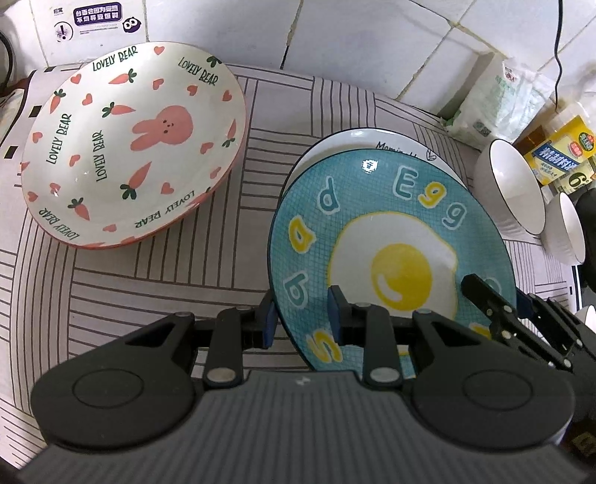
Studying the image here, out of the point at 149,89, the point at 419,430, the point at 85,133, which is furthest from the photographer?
the point at 149,89

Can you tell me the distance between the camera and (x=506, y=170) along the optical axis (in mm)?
266

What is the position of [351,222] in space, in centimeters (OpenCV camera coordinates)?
(3.8, -0.8, 18.8)

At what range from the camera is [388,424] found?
4.4 cm

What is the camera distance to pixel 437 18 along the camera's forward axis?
183mm

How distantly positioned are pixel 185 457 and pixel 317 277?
133mm

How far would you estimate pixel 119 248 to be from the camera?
0.159 m

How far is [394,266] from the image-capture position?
0.188 meters

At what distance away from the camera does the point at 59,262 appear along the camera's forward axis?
139mm

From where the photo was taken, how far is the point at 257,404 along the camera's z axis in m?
0.052

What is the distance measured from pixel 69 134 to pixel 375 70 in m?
0.311

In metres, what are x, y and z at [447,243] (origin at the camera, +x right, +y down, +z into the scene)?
(0.121, 0.008, 0.199)

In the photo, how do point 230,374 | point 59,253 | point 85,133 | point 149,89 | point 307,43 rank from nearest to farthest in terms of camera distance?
point 230,374, point 59,253, point 85,133, point 149,89, point 307,43

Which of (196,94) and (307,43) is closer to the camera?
(196,94)

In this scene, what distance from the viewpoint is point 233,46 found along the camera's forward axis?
0.226 meters

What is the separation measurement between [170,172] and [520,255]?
0.402 meters

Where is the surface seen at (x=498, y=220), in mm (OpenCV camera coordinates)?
(214, -14, 236)

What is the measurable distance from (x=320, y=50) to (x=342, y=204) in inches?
6.92

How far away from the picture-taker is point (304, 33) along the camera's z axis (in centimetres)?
21.8

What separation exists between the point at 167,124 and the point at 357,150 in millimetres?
150

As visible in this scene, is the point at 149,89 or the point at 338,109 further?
the point at 338,109

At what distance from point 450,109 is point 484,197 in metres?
0.144

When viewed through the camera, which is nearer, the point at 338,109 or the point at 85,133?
the point at 85,133
